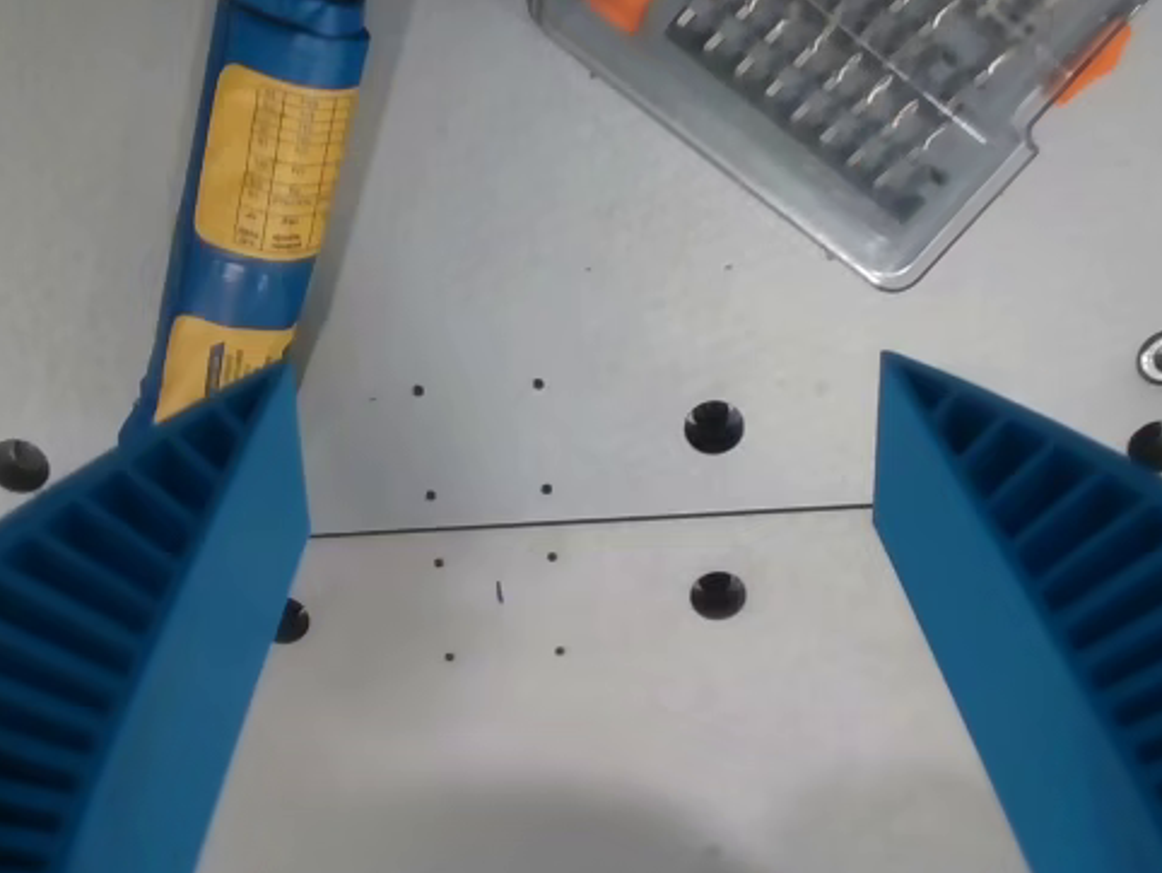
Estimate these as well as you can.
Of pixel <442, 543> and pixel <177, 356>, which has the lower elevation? pixel <442, 543>
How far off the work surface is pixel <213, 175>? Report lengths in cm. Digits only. 2.7
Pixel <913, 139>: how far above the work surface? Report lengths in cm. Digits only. 1.5
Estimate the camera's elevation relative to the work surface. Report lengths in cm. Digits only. 39.1
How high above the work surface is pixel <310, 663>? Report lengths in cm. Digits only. 0.0
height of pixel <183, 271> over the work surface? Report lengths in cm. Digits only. 2.4
